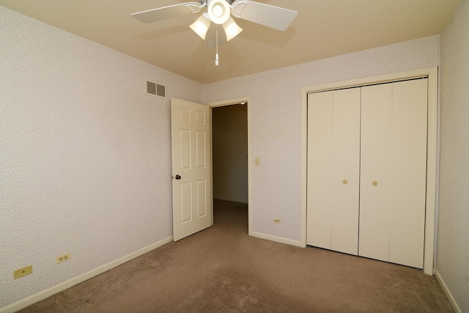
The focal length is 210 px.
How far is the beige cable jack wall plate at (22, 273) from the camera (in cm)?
179.4
